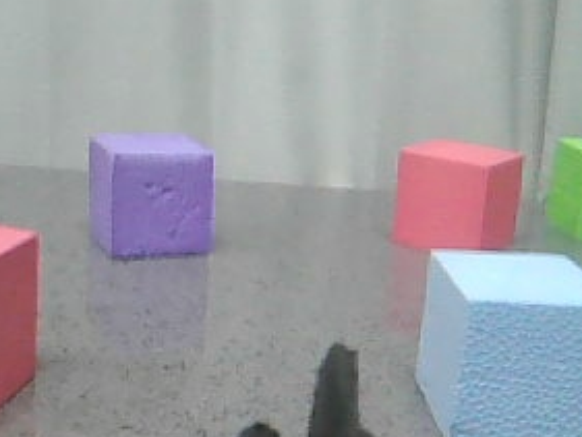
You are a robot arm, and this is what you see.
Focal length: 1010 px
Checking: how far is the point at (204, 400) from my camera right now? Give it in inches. 15.8 inches.
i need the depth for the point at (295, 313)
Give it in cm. 50.7 centimetres.
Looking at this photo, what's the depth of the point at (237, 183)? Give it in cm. 78.0 centimetres.
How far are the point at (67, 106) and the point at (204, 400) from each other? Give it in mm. 422 millimetres.
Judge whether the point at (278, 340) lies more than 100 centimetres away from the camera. No.
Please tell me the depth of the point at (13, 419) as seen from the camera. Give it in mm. 378 millimetres.
